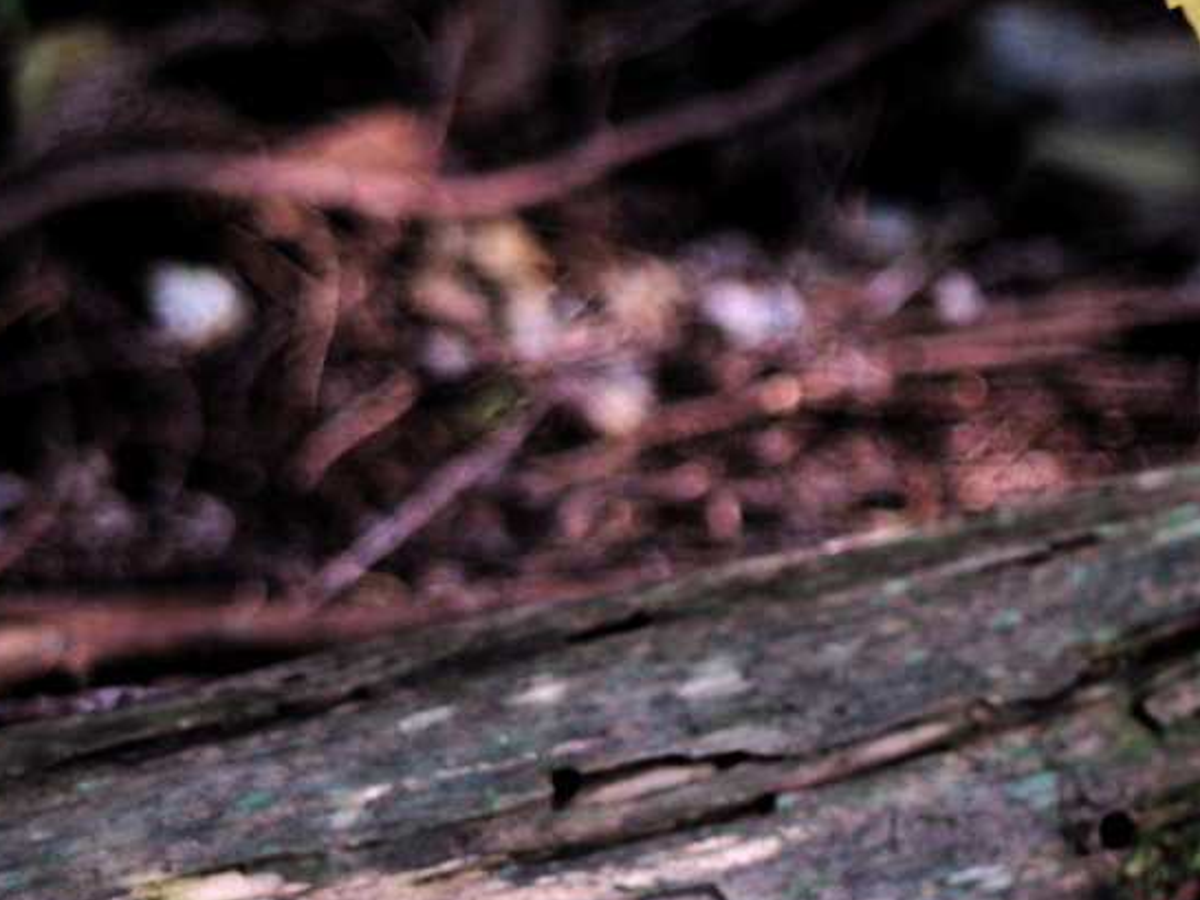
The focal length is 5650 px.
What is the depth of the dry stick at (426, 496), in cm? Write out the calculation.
Edges: (297, 604), (544, 408)
Physical size ≈ 9.5 cm
Size in pixels = √((544 - 297)² + (604 - 408)²) = 315 px
Depth = focal length × physical size / size in pixels = 5650 × 9.5 / 315 = 170.4 cm
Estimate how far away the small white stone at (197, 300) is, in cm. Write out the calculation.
Edges: (147, 306), (251, 306)
Physical size ≈ 3.6 cm
Size in pixels = 251 - 147 = 104 px
Depth = focal length × physical size / size in pixels = 5650 × 3.6 / 104 = 195.6 cm
